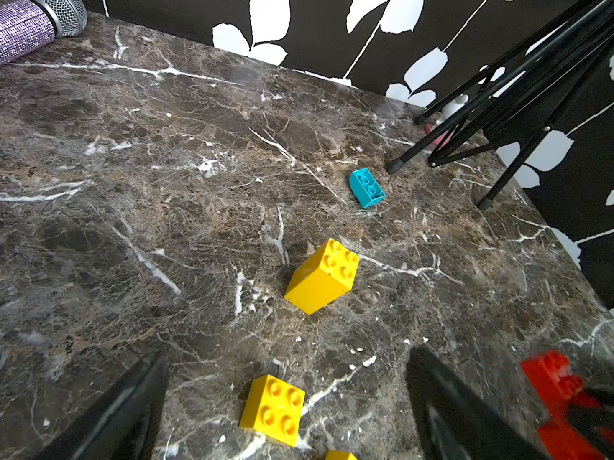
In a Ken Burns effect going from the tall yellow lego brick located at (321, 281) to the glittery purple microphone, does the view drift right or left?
Left.

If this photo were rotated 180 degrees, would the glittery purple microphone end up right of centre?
Yes.

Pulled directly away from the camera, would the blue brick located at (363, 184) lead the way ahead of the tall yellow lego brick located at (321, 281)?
Yes.

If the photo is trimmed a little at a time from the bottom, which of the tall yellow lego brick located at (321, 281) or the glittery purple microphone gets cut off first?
The tall yellow lego brick.

